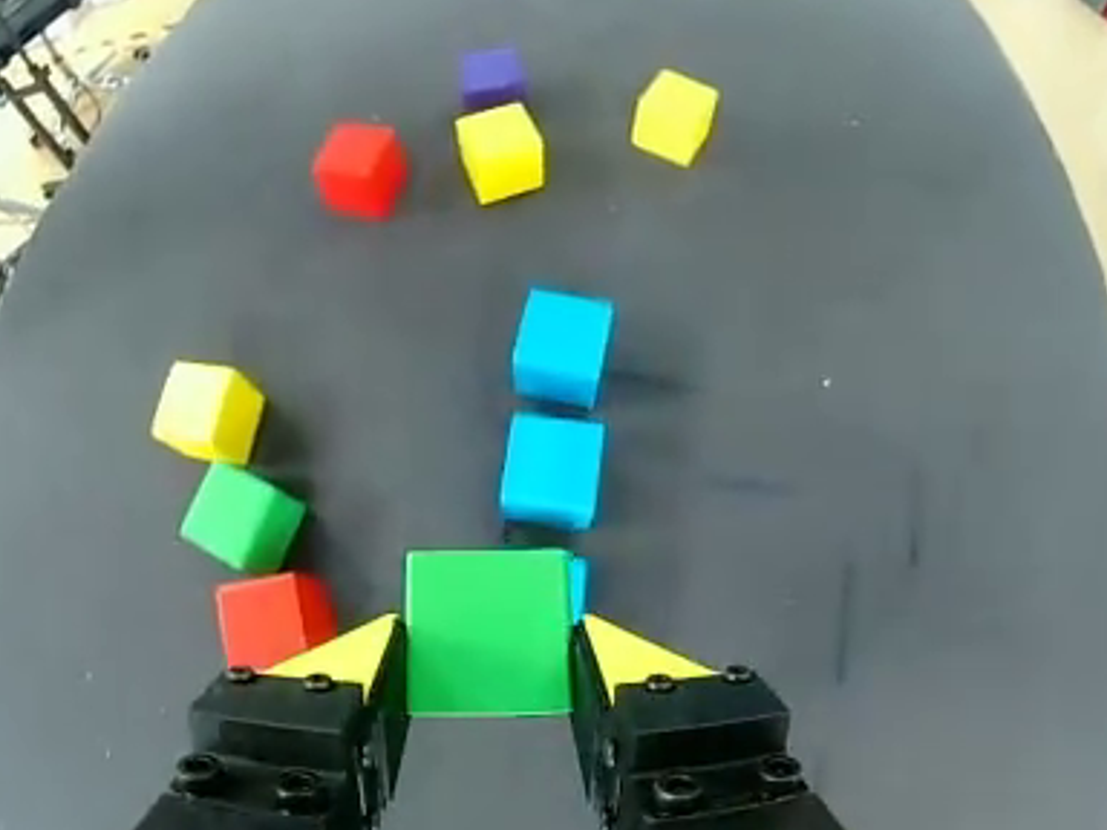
### width of the green cube at (485, 612)?
0.029 meters

### i need the depth for the green cube at (485, 612)
0.104 meters

